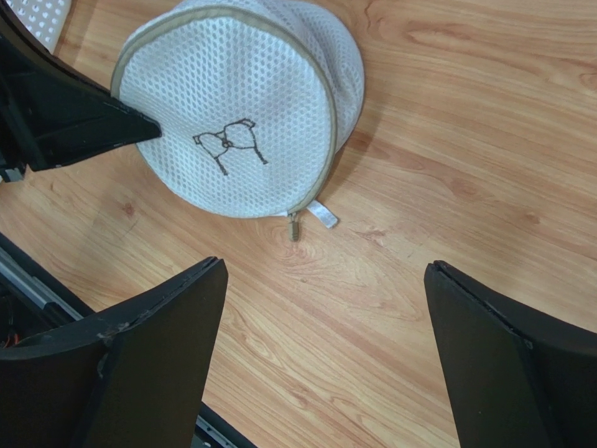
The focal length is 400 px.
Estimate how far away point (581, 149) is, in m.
0.257
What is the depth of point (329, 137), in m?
0.281
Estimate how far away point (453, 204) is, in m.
0.287
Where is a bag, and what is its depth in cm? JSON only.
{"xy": [231, 121], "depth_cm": 28.2}
